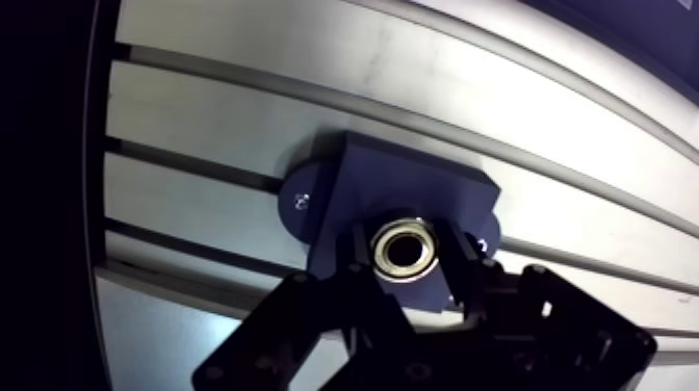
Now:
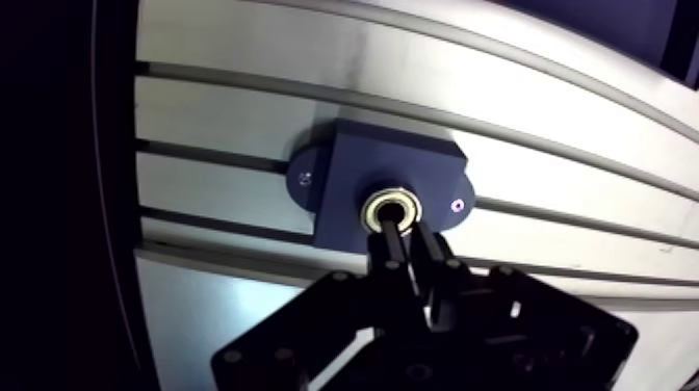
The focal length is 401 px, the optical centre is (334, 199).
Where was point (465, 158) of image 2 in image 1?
[497, 188]
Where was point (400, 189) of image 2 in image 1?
[418, 221]
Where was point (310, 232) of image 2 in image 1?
[302, 267]
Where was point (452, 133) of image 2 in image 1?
[480, 159]
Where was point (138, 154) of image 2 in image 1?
[107, 155]
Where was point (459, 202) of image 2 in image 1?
[482, 242]
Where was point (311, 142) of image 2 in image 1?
[312, 157]
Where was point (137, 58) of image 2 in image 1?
[117, 39]
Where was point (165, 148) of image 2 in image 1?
[139, 150]
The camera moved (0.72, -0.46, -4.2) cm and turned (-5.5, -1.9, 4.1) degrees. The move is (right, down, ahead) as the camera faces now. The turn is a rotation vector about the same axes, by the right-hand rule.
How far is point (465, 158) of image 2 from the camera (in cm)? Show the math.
In image 1: (497, 188)
Lens distortion: too large to triangulate
Estimated depth ≈ 21.5 cm
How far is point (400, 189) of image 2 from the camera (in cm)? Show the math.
In image 1: (418, 221)
Lens distortion: small
Corrected for the turn = (418, 221) rotated by (5.5, 1.9, -4.1) degrees = (432, 176)
Disparity in x = 432 - 400 = 32 px
Pixels from centre = 432 - 334 = 98 px
Depth = (focal length * move right - pixels from centre * move ahead) / disparity = (401 * 0.72 - 98 * (-4.2)) / 32 = (288.72 - (-411.6)) / 32 = 700.32 / 32 = 21.9 cm
